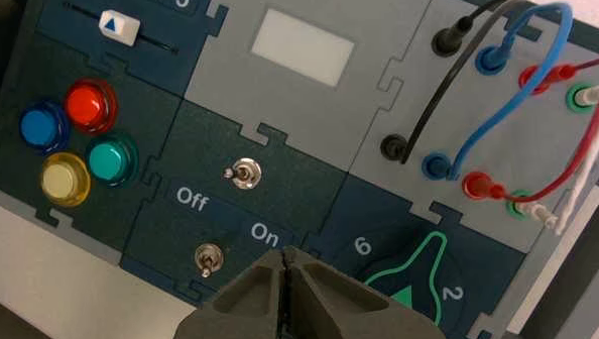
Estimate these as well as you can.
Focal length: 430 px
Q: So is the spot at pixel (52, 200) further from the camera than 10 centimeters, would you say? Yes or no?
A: Yes.
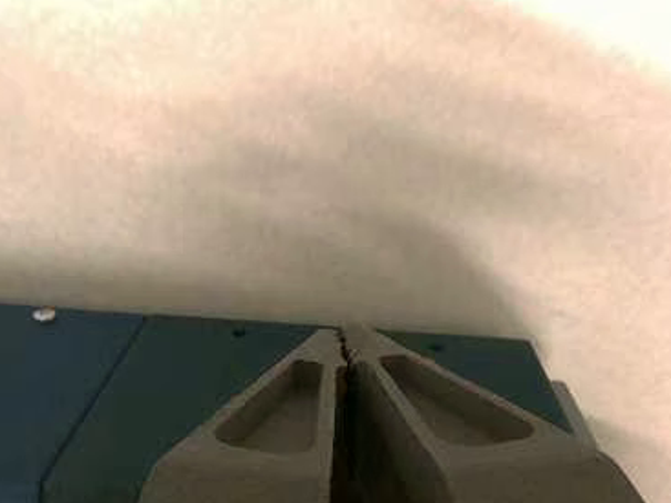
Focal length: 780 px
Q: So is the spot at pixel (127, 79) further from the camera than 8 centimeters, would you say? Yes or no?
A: Yes.
